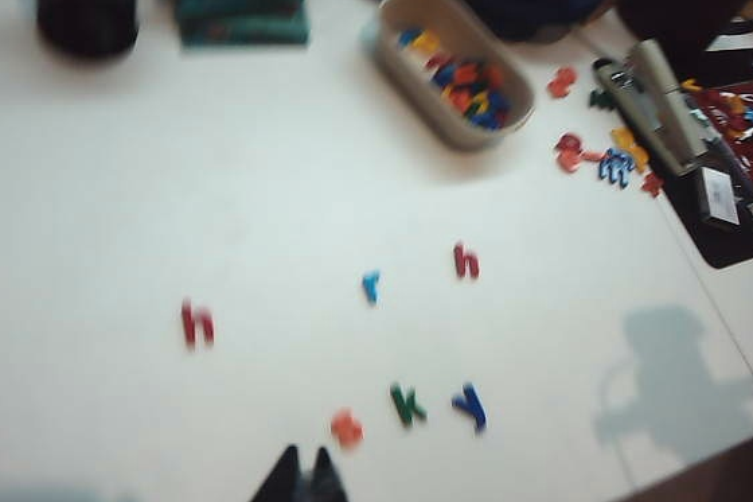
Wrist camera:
* **jaw tip to the orange letter distance:** 38 centimetres
